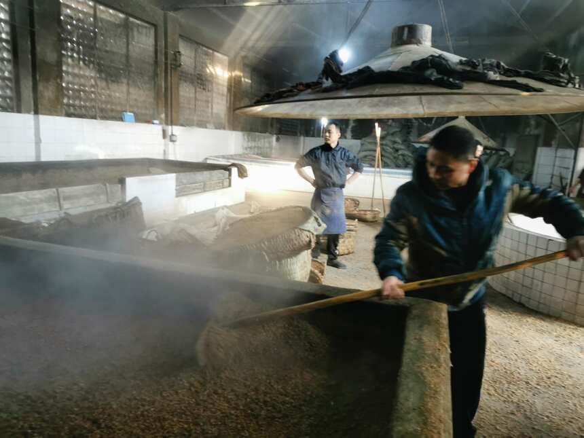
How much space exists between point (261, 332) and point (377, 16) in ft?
37.6

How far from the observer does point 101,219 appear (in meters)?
4.19

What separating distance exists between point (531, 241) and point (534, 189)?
2.52 m

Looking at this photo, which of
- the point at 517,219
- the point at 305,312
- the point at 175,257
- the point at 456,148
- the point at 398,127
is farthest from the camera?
the point at 398,127

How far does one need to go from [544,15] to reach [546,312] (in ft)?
29.9

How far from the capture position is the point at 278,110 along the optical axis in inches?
83.0

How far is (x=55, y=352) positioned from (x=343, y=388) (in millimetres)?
1596

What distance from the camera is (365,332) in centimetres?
204

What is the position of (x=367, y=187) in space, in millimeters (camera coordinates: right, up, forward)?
(1863, 792, 9188)

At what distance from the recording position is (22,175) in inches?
217

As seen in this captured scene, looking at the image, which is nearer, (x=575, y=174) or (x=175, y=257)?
(x=175, y=257)

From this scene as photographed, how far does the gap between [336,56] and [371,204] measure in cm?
727

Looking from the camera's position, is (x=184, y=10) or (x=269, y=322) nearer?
(x=269, y=322)

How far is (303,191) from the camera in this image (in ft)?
31.0

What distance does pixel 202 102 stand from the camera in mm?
11758

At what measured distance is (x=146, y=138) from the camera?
9.62 metres

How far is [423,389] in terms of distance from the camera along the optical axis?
134cm

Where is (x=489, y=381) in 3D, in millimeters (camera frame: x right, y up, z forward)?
(1544, -1270, 2896)

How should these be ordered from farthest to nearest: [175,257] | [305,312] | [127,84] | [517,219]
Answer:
[127,84] → [517,219] → [175,257] → [305,312]

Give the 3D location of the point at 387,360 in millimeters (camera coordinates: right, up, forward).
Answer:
(500, -743, 1938)

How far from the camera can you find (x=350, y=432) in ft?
5.00

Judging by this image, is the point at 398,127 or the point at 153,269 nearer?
the point at 153,269

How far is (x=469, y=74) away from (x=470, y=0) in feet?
33.1
